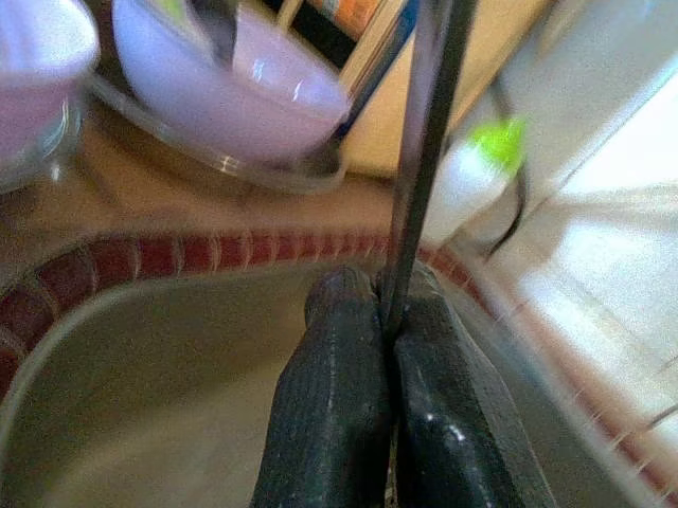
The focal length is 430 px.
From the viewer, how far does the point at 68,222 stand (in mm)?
156

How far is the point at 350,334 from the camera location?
0.07m

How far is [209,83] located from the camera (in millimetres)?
190

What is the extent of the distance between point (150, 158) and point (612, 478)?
344mm

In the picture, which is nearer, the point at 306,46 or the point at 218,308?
the point at 218,308

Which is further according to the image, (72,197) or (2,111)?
(72,197)

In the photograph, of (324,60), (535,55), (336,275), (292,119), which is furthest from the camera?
(535,55)

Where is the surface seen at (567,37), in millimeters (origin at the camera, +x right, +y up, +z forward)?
(199, 184, 366)

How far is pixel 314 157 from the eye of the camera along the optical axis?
0.26 meters

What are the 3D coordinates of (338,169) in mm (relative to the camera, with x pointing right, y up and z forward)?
(0, 49, 266)

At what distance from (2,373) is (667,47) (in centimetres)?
45.3

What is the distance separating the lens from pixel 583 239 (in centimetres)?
36.9

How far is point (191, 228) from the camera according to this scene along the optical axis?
19.6 centimetres

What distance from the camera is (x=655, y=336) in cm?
34.3

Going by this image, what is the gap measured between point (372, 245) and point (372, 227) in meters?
0.02

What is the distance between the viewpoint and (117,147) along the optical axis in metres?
0.20

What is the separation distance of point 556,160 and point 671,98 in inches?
3.52
